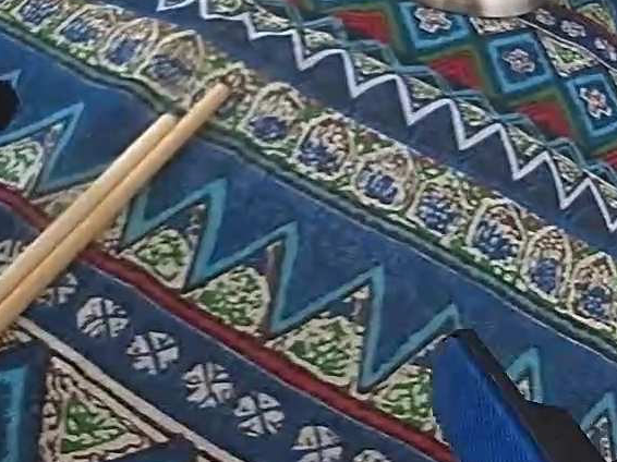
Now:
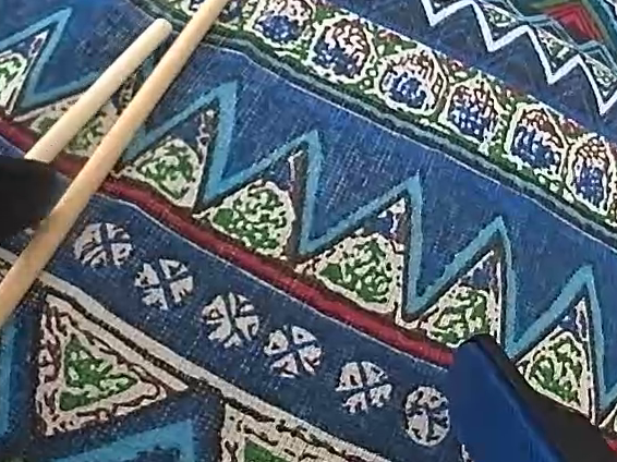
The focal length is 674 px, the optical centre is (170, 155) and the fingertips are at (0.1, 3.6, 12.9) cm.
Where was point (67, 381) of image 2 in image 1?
[66, 430]
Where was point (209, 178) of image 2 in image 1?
[197, 263]
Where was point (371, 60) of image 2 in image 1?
[350, 158]
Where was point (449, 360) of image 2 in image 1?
[395, 426]
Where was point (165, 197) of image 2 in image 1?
[157, 280]
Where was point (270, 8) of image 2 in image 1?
[262, 108]
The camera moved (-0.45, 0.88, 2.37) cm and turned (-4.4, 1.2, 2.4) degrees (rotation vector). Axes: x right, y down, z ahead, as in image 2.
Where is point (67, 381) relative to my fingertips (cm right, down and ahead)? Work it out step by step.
Same point in image 1: (66, 430)
Lens distortion: too large to triangulate
Estimated depth: about 11.7 cm
Right of the camera: about -1.9 cm
Down from the camera: about 4.1 cm
From the fingertips = (right, down, depth) - fingertips = (-1.9, 4.1, 11.7) - (0.1, 3.6, 12.9) = (-2.0, 0.5, -1.2) cm
Between the fingers? yes
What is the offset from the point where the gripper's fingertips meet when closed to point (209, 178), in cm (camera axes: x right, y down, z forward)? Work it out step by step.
Same point in image 1: (197, 263)
Lens distortion: small
With the camera's turn undone = (197, 263) rotated by (4.4, -1.2, -2.4) degrees = (186, 209)
Shift in y = 209 - 178 = 31 px
Pixels from centre = 209 - 155 = 54 px
Depth = (focal length * move down - pixels from centre * move ahead) / shift = (674 * 0.88 - 54 * 2.37) / 31 = (593.12 - 127.98) / 31 = 465.14 / 31 = 15.0 cm
Right of the camera = (x - centre x) * depth / focal length = (209 - 170) * 15.0 / 674 = 0.9 cm
Down from the camera = (y - centre y) * depth / focal length = (178 - 155) * 15.0 / 674 = 0.5 cm
From the fingertips = (right, down, depth) - fingertips = (0.9, 0.5, 15.0) - (0.1, 3.6, 12.9) = (0.8, -3.1, 2.1) cm
Between the fingers? no
